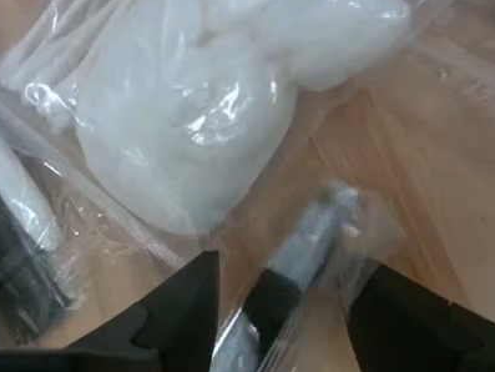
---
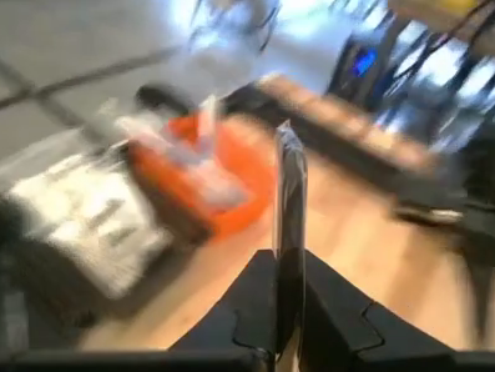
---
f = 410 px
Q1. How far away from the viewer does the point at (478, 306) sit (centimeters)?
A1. 24.0 cm

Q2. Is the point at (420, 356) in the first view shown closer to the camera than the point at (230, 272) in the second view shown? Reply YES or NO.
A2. YES

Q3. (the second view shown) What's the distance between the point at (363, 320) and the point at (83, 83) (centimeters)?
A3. 250.4 cm

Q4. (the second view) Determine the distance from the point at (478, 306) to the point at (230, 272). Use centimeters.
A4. 22.9 cm

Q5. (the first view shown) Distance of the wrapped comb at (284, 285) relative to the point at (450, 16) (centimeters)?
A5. 7.6 cm

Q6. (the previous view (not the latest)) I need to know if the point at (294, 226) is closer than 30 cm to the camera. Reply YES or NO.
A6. YES

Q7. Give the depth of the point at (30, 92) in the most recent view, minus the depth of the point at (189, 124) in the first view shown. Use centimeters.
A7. 200.7 cm

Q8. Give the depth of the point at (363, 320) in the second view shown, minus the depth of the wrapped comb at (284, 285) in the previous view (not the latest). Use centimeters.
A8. -3.8 cm

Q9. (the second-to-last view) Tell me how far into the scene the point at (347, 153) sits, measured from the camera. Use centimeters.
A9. 10.1 cm

